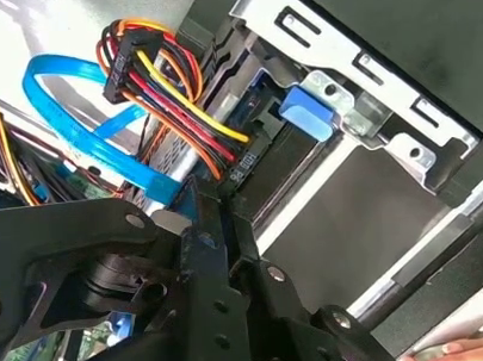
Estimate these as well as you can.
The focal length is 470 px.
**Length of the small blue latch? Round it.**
About 2 centimeters

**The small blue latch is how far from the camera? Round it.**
About 14 centimeters

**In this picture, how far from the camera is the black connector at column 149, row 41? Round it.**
About 15 centimeters

